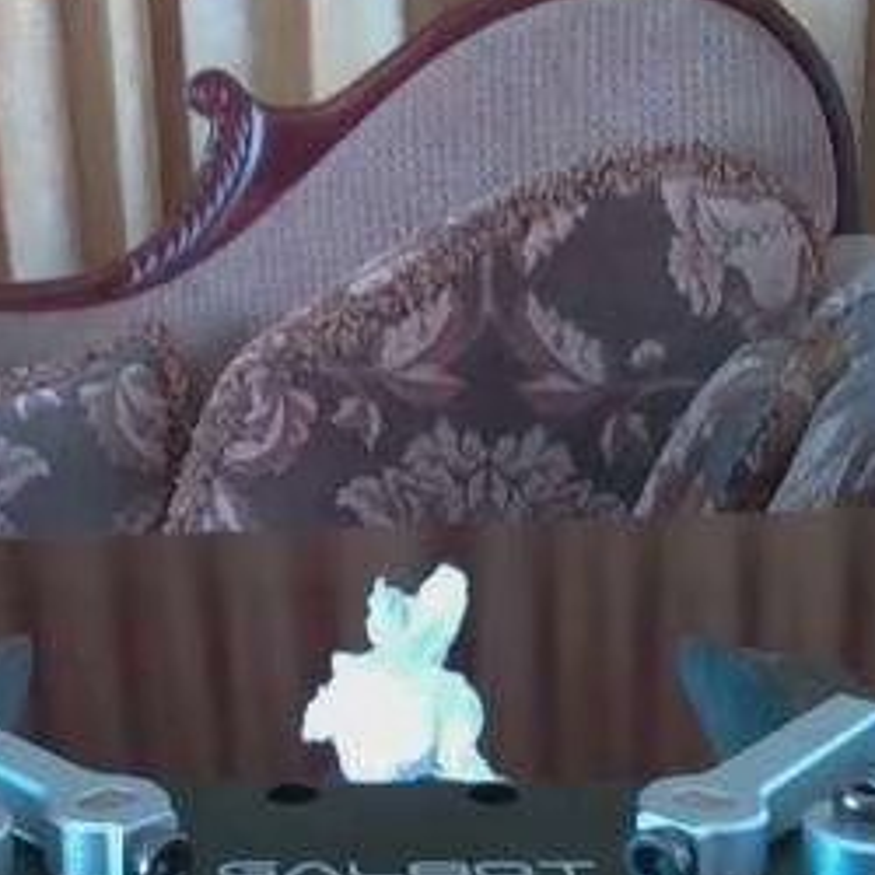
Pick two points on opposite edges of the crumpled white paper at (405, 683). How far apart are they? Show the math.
Real span ≈ 4.7 cm
Edges: (314, 698), (459, 675)
Apparent span = √((459 - 314)² + (698 - 675)²) = 147 px
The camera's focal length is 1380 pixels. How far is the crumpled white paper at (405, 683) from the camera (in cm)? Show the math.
Distance from the camera = focal length · real span / apparent span = 1380 · 4.7 / 147 = 44.1 cm
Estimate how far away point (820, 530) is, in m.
0.606
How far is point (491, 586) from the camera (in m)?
0.562
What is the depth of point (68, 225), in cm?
234.7
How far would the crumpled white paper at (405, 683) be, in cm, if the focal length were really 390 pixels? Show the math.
Distance from the camera = focal length · real span / apparent span = 390 · 4.7 / 147 = 12.5 cm
